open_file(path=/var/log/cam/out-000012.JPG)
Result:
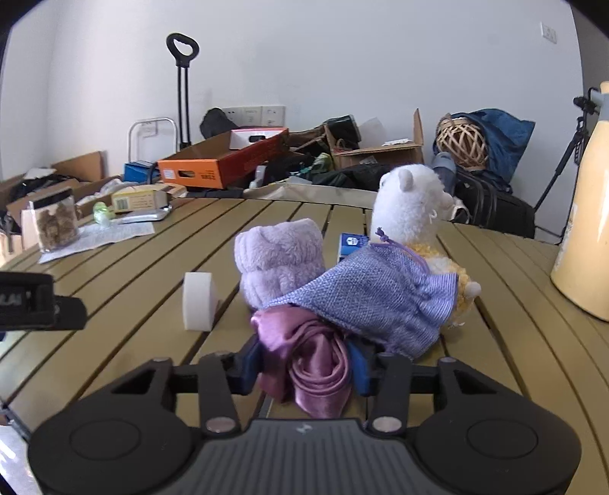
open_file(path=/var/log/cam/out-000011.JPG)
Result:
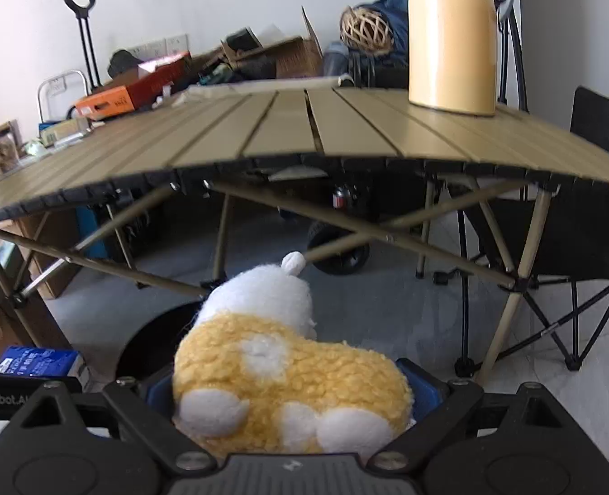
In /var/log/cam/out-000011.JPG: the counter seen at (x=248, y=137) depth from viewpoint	30 centimetres.
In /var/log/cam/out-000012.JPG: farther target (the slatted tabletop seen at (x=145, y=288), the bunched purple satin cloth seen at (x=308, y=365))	The slatted tabletop.
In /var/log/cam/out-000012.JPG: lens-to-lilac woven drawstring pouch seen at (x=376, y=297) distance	16 centimetres.
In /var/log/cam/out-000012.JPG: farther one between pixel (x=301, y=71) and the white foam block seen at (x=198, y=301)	Pixel (x=301, y=71).
